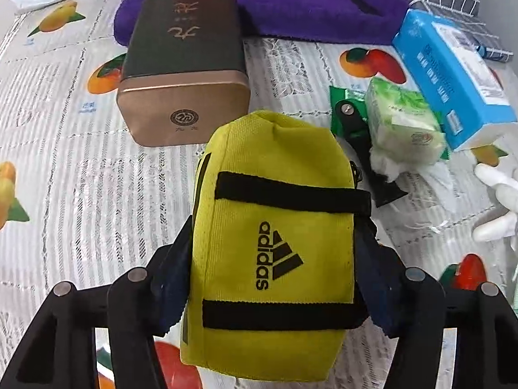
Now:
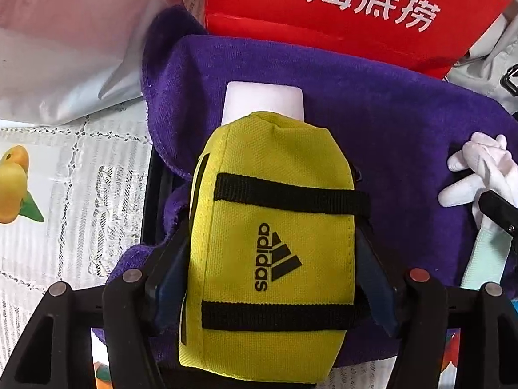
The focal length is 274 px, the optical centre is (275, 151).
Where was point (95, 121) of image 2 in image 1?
out of view
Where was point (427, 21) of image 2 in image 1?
out of view
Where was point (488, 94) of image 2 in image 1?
out of view
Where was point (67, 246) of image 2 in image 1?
[100, 22]
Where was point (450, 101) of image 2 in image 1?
out of view
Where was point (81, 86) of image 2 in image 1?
out of view
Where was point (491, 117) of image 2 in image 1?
out of view
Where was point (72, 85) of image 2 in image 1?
out of view
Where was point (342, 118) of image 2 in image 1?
out of view
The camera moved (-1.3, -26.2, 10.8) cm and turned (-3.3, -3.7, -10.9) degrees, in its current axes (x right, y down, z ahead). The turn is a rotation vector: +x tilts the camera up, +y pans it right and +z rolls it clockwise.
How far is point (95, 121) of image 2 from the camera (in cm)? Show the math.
In image 1: out of view, so can't triangulate
Depth ≈ 17.4 cm
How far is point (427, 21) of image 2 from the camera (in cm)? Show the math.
In image 1: out of view, so can't triangulate
Depth ≈ 16.1 cm
